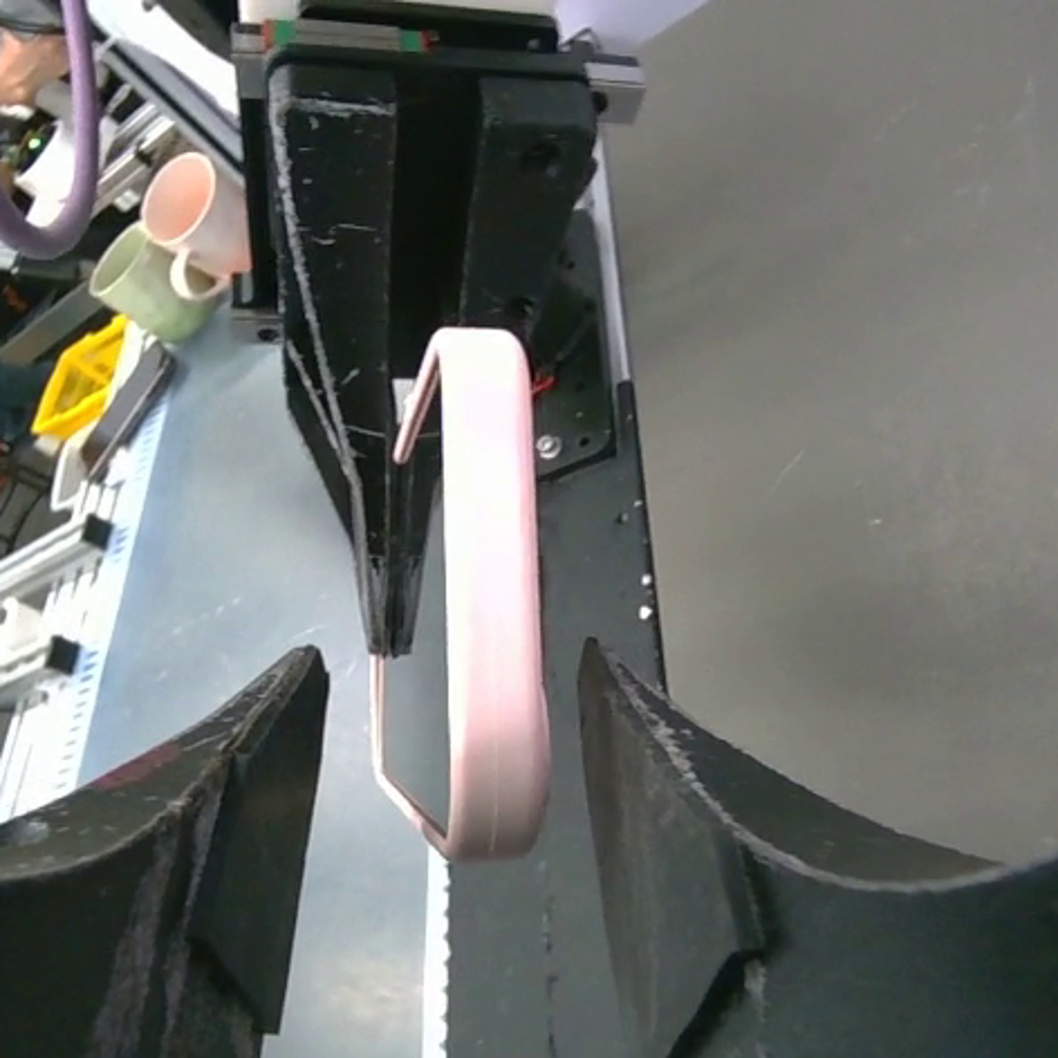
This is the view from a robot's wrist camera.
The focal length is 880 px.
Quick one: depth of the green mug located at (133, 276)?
801 millimeters

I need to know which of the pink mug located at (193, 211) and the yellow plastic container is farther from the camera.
The yellow plastic container

